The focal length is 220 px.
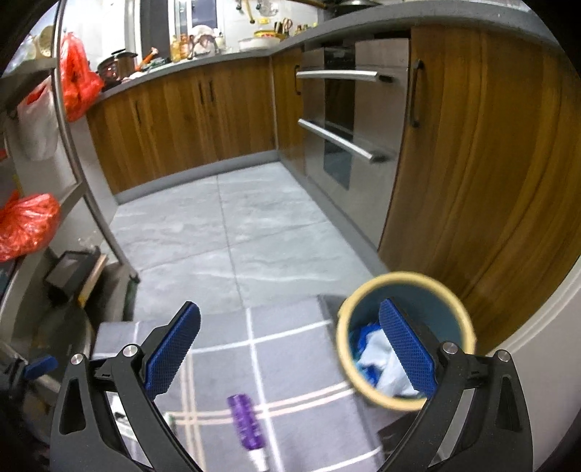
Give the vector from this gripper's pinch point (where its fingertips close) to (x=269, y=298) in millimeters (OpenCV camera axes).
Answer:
(-72, 148, 554)

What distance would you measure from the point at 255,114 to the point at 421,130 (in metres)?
1.138

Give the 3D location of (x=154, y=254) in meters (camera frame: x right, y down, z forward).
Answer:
(-0.608, 0.064, 0.853)

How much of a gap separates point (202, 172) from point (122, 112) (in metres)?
0.697

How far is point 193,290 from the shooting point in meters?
0.711

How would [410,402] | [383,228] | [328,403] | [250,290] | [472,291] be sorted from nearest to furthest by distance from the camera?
[410,402]
[328,403]
[472,291]
[383,228]
[250,290]

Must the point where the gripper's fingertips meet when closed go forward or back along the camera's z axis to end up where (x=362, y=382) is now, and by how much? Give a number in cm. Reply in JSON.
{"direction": "forward", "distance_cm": 12.6}

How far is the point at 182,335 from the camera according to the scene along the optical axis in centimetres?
8.4

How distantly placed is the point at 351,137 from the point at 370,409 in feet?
2.201

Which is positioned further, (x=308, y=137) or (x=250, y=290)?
(x=308, y=137)

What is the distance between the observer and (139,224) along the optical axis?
1030 millimetres

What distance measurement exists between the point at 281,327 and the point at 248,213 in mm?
753

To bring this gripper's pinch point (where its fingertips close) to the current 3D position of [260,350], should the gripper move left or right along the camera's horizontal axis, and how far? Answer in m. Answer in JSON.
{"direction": "left", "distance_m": 0.053}

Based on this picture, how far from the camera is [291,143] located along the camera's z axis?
114.5 cm

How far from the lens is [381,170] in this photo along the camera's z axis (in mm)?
527

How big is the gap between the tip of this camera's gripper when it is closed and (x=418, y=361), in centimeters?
8.0

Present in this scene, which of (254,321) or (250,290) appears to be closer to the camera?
(254,321)

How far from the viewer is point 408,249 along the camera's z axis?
1.671ft

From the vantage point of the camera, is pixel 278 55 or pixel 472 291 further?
pixel 278 55

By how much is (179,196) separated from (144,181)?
31.8cm

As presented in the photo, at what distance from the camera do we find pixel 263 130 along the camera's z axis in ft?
4.295

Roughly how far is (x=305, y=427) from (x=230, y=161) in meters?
1.441

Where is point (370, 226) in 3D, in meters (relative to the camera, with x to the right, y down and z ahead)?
(0.242, -0.043, 0.656)

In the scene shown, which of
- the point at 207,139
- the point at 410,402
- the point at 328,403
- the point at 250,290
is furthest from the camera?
the point at 207,139

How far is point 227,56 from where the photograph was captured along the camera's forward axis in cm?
90.5

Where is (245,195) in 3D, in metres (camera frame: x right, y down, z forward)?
(-0.247, -0.238, 1.167)

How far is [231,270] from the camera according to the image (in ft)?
2.544
